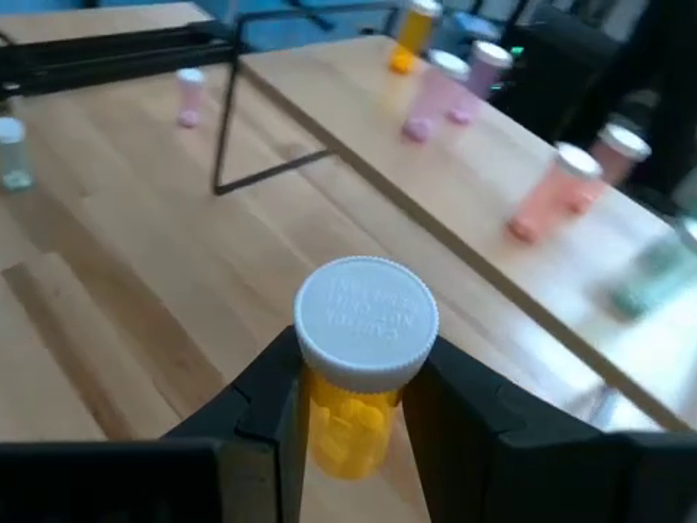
Could you estimate how far the upright orange bottle at (x=357, y=381) is from the camera, in centimeters? Use a full sentence.

The upright orange bottle at (x=357, y=381) has a depth from the camera of 7.9cm.

Now find how far the spot at pixel (x=206, y=118) is from the upright orange bottle at (x=357, y=381). Give it in centimeters. Use a full sentence.

A string stretched from the upright orange bottle at (x=357, y=381) to the spot at pixel (x=206, y=118) would measure 54.0cm.

For this image, determine the depth of the spot at pixel (x=610, y=291). Give it in centimeters. Use a full sentence.

Measured from the camera, the spot at pixel (x=610, y=291) is 31.5cm away.

Give me the range from the camera to the spot at pixel (x=507, y=130). Give it in centimeters. Use a full sentence.

Looking through the camera, the spot at pixel (x=507, y=130) is about 42.9cm away.

From the camera, how far is the spot at pixel (x=98, y=93), in centimeters? Use a full sentence.

The spot at pixel (x=98, y=93) is at a depth of 51.9cm.

Identify whichever of the spot at pixel (x=407, y=221) and the spot at pixel (x=19, y=401) lies farther from the camera. Use a full sentence.

Between the spot at pixel (x=19, y=401) and the spot at pixel (x=407, y=221), the one that lies farther from the camera is the spot at pixel (x=407, y=221).

Distance from camera: which is greater, the spot at pixel (x=462, y=35) or the spot at pixel (x=206, y=118)? Use a full sentence.

Of the spot at pixel (x=462, y=35) and the spot at pixel (x=206, y=118), the one with the larger depth is the spot at pixel (x=462, y=35).

Could you work out the distance between the spot at pixel (x=98, y=93) and the spot at pixel (x=19, y=401), in centimeters? Use a full sentence.

The distance from the spot at pixel (x=98, y=93) to the spot at pixel (x=19, y=401) is 37.6cm.

